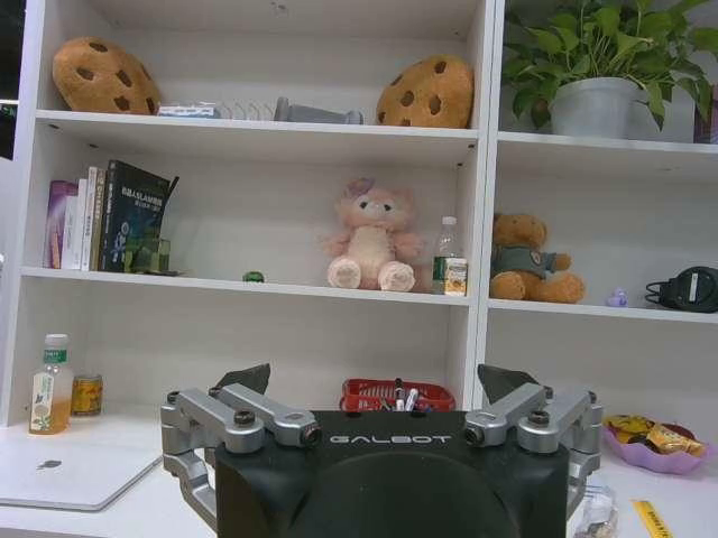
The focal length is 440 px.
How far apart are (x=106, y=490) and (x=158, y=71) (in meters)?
1.026

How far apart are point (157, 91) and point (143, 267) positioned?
1.536ft

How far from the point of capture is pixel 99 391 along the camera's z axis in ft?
3.396

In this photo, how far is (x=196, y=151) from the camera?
3.631 ft

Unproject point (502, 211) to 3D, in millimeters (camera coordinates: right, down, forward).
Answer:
(378, -157, 1118)

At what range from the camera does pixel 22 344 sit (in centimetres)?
95.2

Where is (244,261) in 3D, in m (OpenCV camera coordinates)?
(-0.286, -0.029, 1.149)

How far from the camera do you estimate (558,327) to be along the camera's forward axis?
1104 mm

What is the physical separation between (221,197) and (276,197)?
14.7cm

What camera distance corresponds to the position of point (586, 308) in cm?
86.6

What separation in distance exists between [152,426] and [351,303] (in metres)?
0.546

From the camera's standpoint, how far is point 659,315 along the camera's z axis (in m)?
0.862

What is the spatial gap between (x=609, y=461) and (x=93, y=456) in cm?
104.5

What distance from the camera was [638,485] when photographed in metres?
0.848

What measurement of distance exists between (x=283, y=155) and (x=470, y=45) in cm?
52.2

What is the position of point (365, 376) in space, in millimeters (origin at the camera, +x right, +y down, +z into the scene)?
(30, 264, 1124)

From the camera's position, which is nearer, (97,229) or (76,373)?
(97,229)

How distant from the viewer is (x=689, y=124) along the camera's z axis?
3.591 feet

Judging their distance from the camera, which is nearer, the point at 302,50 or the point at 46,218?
the point at 46,218

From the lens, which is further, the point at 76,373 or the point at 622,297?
the point at 76,373

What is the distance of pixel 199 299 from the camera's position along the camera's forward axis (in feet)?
3.767

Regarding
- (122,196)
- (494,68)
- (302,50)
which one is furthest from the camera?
(302,50)

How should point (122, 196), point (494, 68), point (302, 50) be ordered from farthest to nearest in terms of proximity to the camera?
point (302, 50) > point (122, 196) > point (494, 68)
